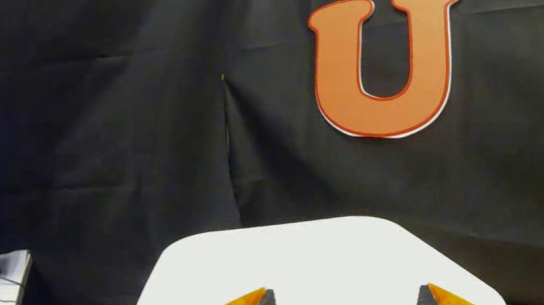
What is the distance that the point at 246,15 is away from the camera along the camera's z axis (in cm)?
69.6

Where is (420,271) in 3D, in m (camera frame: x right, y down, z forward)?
(0.086, 0.082, 0.165)

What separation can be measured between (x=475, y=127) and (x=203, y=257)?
1.227 feet

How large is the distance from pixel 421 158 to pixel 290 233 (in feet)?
0.948

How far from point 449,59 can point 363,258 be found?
0.354 metres

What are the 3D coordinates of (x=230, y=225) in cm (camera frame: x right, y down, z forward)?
(-11.0, 20.7, 79.5)

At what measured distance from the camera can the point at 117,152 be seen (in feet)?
2.357

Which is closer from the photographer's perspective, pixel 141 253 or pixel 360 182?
pixel 360 182

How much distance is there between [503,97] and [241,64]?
1.779 feet

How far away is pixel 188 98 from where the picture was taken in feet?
2.428

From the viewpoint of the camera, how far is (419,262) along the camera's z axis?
0.575 feet

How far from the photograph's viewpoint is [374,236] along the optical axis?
8.62 inches

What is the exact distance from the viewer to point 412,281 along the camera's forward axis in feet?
0.513

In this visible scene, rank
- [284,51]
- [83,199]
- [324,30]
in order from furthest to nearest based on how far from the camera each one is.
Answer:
[83,199] → [284,51] → [324,30]

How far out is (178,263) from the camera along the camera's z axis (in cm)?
20.9

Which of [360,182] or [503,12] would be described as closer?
[503,12]

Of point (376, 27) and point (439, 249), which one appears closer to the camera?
point (439, 249)

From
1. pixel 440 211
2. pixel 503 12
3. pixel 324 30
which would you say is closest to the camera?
pixel 503 12

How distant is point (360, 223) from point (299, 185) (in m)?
0.411

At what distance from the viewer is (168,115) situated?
0.734 meters

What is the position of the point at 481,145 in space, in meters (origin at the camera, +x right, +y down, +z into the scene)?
(0.275, -0.014, 0.359)

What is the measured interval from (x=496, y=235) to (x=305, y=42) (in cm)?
51.8

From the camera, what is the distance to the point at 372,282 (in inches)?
6.44
